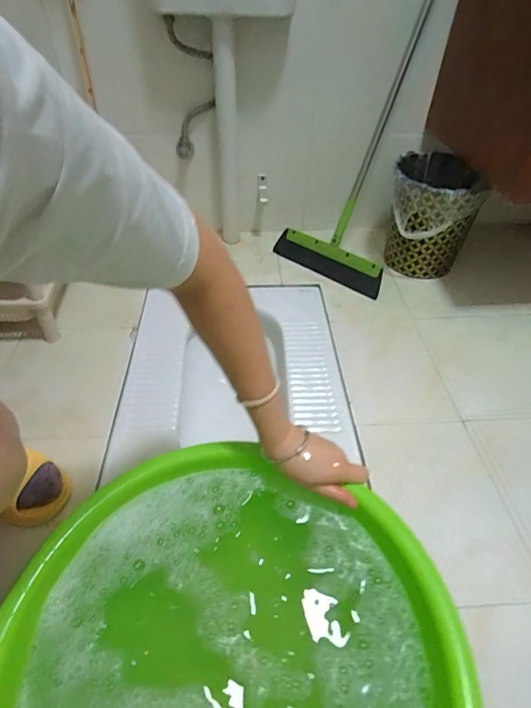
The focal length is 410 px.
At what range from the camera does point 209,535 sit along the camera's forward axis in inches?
18.97

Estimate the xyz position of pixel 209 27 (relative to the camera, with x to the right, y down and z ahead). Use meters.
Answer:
(-0.112, -0.656, 0.821)

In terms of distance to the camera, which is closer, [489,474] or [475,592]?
[475,592]

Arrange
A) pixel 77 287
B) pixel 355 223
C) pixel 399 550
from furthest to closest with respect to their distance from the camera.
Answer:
pixel 355 223 → pixel 77 287 → pixel 399 550

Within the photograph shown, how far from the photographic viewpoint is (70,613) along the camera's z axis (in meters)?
0.422

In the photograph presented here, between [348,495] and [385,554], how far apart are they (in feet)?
0.244

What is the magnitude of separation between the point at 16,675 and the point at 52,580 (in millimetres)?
81

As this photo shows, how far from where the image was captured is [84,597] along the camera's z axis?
0.434 meters

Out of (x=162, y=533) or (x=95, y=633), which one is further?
(x=162, y=533)

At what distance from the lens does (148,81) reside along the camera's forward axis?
94.4 cm

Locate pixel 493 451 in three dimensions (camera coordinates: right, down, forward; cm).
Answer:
(39.3, 16.9, 70.6)

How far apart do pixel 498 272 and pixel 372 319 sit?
2.489 feet

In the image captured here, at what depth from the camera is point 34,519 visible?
1.979 ft

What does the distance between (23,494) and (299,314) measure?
65.8cm

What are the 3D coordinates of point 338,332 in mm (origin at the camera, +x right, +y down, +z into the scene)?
(167, -49, 936)

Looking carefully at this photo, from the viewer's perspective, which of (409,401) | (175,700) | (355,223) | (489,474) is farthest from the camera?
(355,223)

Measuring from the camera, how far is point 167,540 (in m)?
0.476

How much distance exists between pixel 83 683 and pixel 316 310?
2.596 ft

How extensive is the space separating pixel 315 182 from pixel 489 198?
45.1 cm

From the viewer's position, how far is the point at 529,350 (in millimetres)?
866

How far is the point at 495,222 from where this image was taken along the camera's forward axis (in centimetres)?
126.5

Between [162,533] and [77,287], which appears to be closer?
[162,533]

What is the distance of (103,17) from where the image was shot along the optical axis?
85.4cm
